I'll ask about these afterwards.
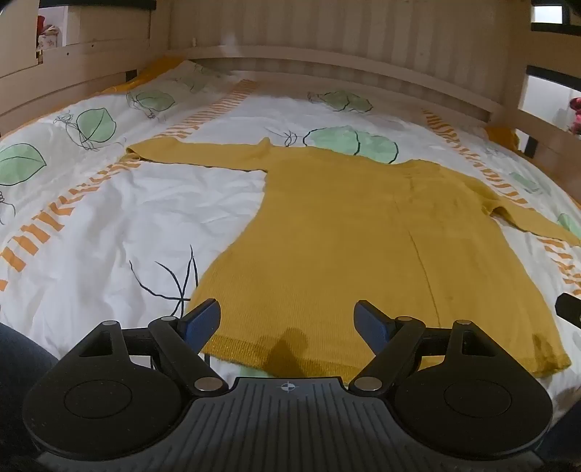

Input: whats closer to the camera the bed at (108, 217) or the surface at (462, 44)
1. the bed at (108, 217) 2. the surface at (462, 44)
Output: 1. the bed at (108, 217)
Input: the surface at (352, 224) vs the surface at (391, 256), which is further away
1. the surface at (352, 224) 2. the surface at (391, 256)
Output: 1. the surface at (352, 224)
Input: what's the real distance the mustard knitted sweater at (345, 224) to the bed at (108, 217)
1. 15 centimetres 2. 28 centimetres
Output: 2. 28 centimetres
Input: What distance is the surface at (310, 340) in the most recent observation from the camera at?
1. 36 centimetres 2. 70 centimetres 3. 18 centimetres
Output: 3. 18 centimetres
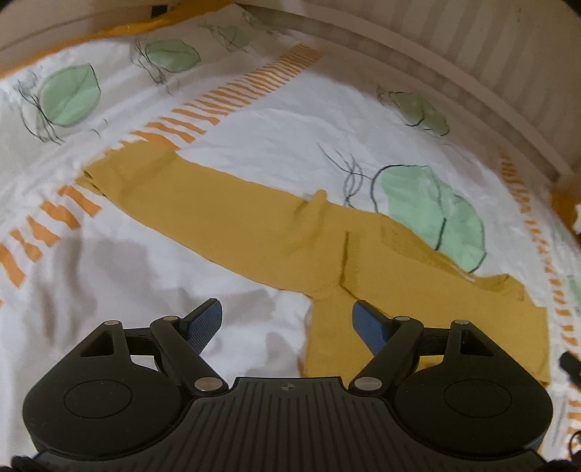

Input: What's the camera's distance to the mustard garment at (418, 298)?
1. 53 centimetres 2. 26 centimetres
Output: 2. 26 centimetres
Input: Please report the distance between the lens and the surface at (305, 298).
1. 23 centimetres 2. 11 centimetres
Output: 1. 23 centimetres
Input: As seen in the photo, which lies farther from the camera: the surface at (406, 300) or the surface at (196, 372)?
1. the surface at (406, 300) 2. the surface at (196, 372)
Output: 1. the surface at (406, 300)
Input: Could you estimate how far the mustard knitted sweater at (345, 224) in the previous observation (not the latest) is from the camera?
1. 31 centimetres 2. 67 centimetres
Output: 1. 31 centimetres
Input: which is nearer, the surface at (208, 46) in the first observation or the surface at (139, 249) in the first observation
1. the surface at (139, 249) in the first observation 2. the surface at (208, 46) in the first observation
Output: 1. the surface at (139, 249) in the first observation
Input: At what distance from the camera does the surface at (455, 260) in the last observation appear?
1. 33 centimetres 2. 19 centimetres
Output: 1. 33 centimetres
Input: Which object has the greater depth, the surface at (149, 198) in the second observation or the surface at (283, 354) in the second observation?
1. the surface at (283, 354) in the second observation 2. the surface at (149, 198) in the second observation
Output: 2. the surface at (149, 198) in the second observation
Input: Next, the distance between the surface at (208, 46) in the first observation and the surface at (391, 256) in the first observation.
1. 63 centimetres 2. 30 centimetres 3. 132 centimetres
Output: 3. 132 centimetres
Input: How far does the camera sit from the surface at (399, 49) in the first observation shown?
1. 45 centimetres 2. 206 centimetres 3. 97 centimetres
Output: 3. 97 centimetres
